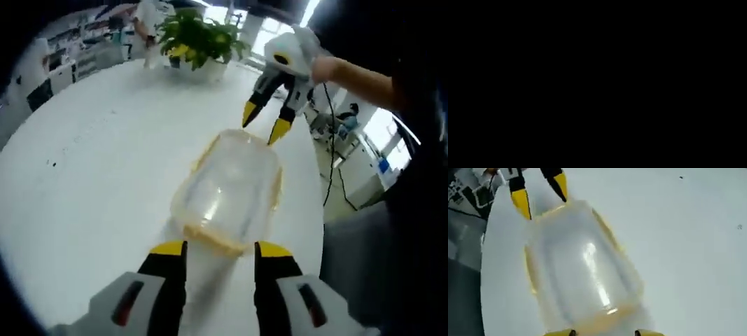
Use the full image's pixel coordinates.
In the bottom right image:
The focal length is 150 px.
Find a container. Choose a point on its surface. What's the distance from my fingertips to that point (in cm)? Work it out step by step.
Where the fingertips would meet: at (613, 327), depth ~ 12.8 cm
Container: at (582, 267), depth ~ 24.5 cm
Forward = object depth - fingertip depth = 24.5 - 12.8 = 11.7 cm
Right of the fingertips ~ -4.3 cm
Down from the fingertips ~ -5.3 cm
Total distance = sqrt(forward**2 + right**2 + down**2) = sqrt(11.7**2 + (-4.3)**2 + (-5.3)**2) = 13.5 cm
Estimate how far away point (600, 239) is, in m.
0.264
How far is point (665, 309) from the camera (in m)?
0.193
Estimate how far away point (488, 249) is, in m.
0.322
